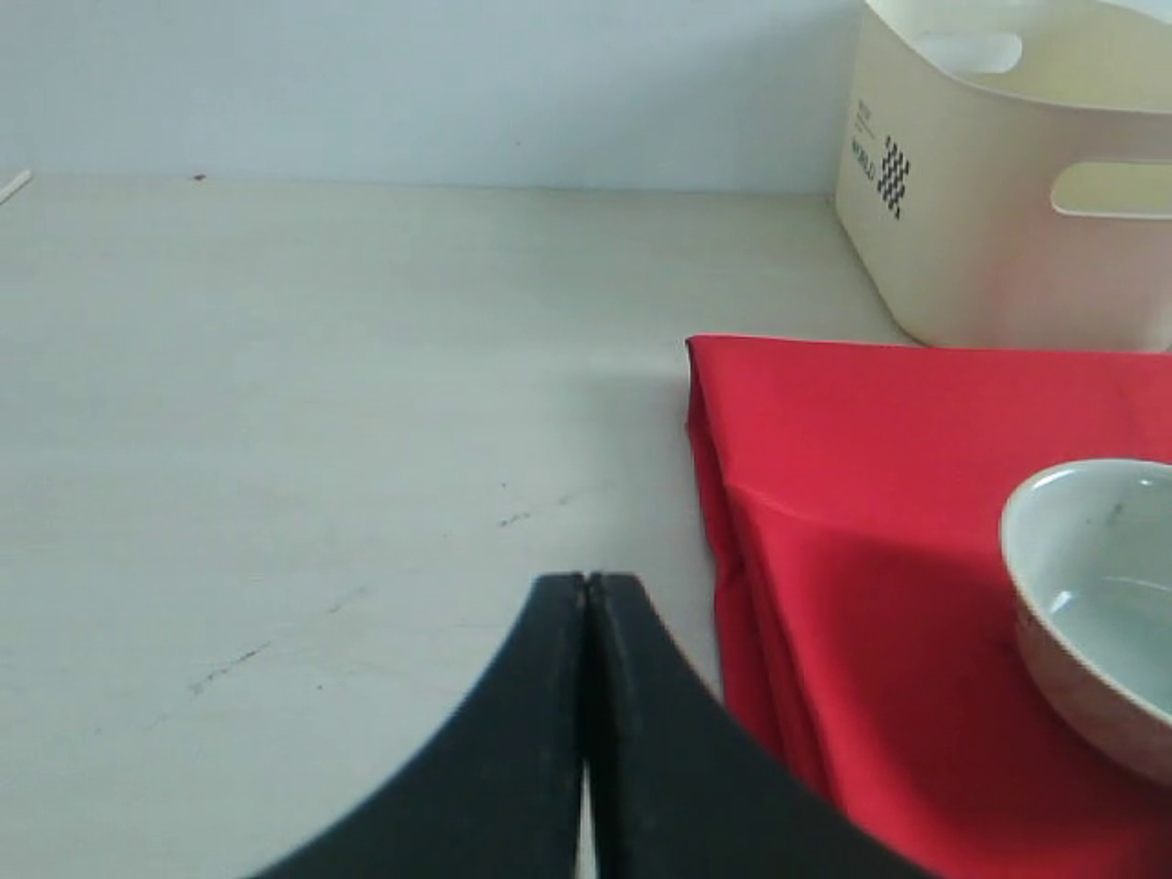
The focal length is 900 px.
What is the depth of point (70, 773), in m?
0.27
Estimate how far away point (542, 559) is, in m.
0.35
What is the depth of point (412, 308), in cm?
50.0
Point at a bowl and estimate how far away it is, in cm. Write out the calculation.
Location: (1099, 607)
Opposite edges: (1085, 460), (1085, 738)
Size in pixels = 738 − 460 = 278 px
Real size ≈ 8.9 cm
Depth = focal length × real size ÷ size in pixels = 900 × 8.9 ÷ 278 = 28.8 cm
